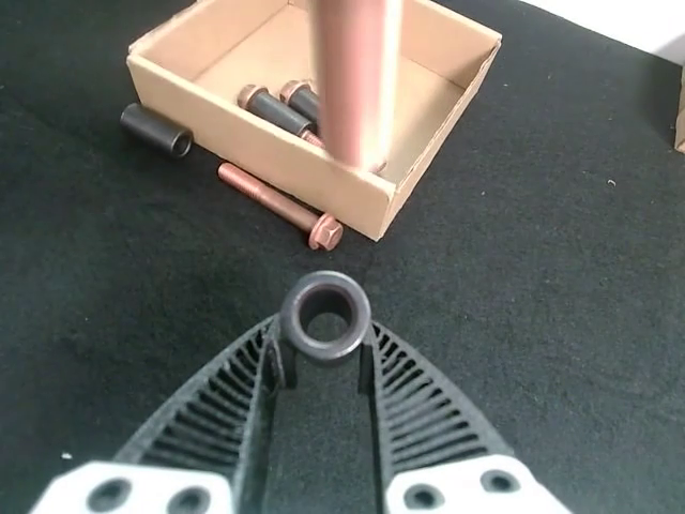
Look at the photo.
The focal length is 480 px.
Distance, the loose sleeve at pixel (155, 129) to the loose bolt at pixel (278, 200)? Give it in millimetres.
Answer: 76
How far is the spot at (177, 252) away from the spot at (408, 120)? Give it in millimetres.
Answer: 162
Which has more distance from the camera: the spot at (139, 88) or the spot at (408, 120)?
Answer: spot at (408, 120)
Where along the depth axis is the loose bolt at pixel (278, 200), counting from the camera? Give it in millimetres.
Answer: 249
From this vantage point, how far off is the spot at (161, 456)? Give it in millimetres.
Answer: 82
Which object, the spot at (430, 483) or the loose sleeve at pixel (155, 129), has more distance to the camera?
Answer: loose sleeve at pixel (155, 129)
